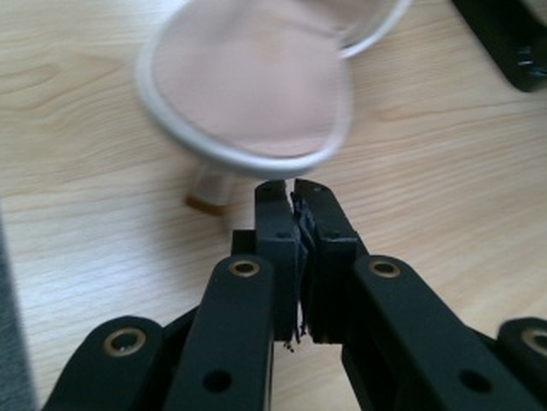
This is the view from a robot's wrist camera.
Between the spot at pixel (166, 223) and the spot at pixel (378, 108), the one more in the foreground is the spot at pixel (166, 223).
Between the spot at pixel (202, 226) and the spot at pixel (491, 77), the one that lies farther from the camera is the spot at pixel (491, 77).
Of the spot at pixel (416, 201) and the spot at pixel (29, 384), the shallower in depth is the spot at pixel (29, 384).
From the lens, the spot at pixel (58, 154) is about 13.1 centimetres away.
